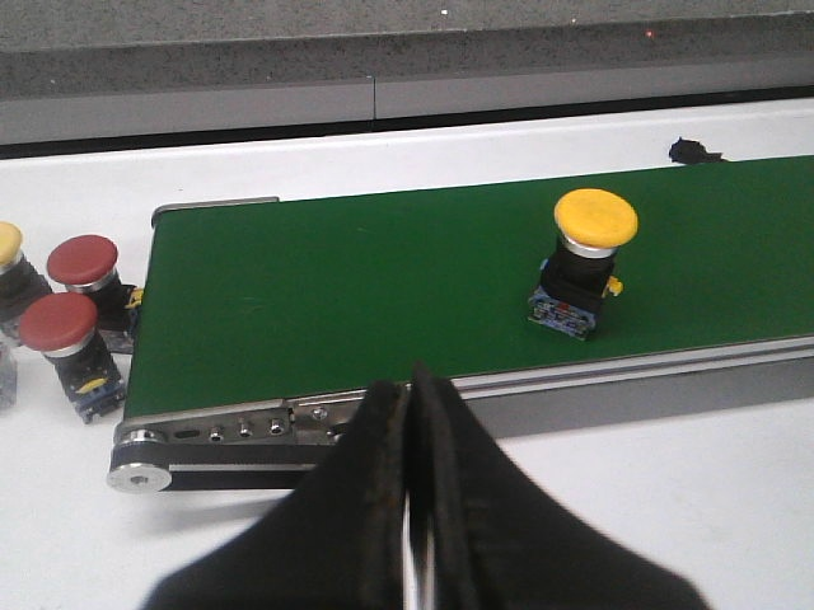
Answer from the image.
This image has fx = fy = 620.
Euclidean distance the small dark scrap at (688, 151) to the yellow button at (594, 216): 0.310 meters
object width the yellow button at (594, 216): 0.037 meters
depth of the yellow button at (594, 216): 0.293 meters
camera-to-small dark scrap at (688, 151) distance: 0.548 meters
